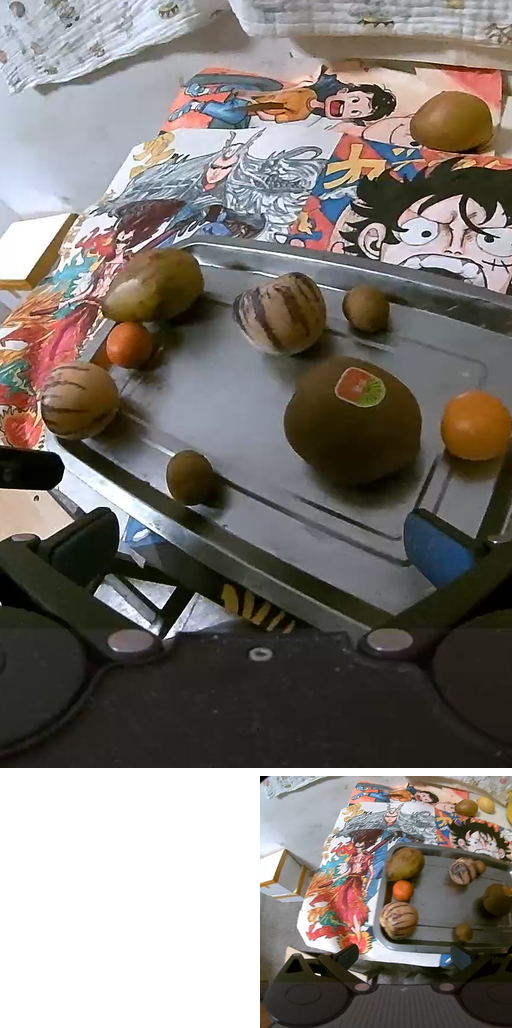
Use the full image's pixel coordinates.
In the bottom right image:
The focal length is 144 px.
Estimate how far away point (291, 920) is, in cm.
87.5
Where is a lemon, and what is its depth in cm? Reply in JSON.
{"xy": [485, 804], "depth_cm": 30.8}
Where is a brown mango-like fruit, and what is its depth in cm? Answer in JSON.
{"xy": [406, 863], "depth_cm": 21.1}
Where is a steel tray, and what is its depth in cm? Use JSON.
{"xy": [442, 946], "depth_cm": 21.1}
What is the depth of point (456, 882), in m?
0.238
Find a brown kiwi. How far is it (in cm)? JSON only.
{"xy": [466, 807], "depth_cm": 28.6}
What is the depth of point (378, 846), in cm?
27.2
